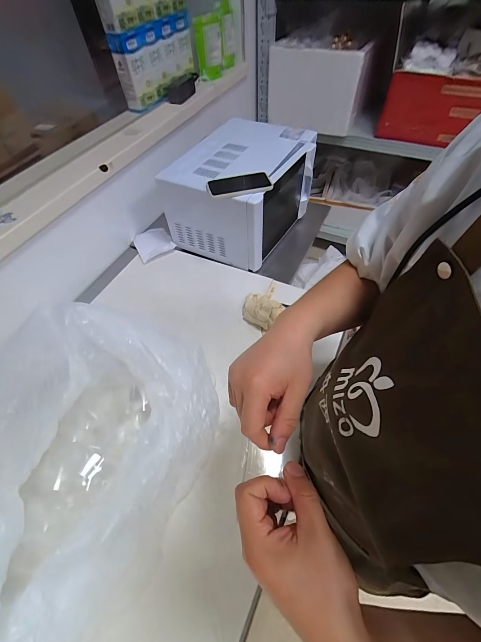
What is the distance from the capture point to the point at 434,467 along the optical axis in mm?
202

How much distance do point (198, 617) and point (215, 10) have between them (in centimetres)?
158.5

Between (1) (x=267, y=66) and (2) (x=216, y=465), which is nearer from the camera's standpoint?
(2) (x=216, y=465)

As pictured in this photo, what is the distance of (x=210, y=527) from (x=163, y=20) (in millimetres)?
1325

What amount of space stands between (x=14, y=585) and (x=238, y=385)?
54.6cm

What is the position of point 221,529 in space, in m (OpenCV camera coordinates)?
(-0.035, 0.386, 0.523)

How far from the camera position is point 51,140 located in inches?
43.45

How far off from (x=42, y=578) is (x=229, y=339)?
20.81 inches

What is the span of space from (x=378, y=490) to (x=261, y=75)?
63.71 inches

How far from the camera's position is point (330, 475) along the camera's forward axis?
36.1 centimetres

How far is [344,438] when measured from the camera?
0.310 meters

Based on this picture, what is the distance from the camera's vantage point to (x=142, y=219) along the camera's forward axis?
3.698ft

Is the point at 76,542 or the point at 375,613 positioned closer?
the point at 375,613

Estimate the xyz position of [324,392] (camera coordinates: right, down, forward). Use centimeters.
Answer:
(10.9, 9.3, 36.8)

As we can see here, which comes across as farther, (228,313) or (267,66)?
(267,66)

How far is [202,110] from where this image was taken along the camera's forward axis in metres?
1.062

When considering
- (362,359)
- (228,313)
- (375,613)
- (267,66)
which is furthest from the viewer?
(267,66)

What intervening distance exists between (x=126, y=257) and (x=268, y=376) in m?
0.890

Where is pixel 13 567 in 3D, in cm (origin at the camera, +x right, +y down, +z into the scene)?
(-38.2, 41.5, 47.3)

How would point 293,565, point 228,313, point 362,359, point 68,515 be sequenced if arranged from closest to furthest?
point 293,565 < point 362,359 < point 68,515 < point 228,313

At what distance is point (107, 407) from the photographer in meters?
0.654

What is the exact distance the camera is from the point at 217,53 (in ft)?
3.386

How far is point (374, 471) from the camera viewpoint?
259 mm
